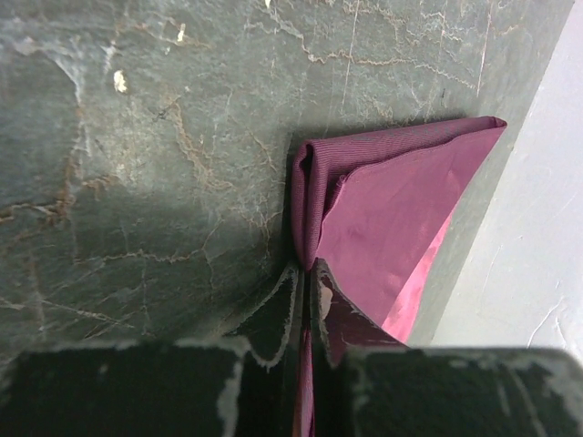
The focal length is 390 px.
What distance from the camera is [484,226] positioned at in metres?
0.613

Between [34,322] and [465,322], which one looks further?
[465,322]

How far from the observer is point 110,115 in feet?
0.242

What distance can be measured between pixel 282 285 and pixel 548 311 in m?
0.613

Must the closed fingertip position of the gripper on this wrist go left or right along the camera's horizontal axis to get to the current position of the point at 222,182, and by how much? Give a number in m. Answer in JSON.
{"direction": "left", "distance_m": 0.024}

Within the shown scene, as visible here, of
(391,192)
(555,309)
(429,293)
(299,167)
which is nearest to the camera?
(299,167)

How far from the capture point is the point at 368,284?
0.699 ft

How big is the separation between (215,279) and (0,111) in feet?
0.226

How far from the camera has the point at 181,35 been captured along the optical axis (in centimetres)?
7.9

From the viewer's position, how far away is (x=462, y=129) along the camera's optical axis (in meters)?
0.257

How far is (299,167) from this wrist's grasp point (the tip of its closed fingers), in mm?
43

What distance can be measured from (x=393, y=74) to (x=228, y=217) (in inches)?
3.80

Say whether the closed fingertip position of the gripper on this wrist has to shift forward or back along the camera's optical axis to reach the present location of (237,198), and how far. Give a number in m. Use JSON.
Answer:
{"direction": "back", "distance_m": 0.039}

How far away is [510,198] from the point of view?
0.595 metres

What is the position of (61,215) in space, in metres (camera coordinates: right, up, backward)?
(-0.042, 0.001, -0.073)

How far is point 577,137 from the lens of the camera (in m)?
0.551

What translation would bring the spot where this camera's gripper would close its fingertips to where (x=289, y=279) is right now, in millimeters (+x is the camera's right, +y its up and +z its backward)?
(-7, 0, 29)

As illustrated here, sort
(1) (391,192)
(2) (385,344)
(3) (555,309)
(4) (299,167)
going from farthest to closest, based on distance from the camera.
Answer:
(3) (555,309) → (1) (391,192) → (4) (299,167) → (2) (385,344)

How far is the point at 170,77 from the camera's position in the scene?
3.17 inches

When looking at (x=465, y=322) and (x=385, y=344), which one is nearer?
(x=385, y=344)

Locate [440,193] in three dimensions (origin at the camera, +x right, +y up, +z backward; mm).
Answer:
(99, 17, -257)

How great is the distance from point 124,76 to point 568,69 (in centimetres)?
68.2

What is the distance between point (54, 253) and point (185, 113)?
38mm

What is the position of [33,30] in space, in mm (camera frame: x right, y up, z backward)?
(-38, 28, -60)

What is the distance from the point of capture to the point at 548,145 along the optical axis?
1.867 ft

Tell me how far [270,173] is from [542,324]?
2.048ft
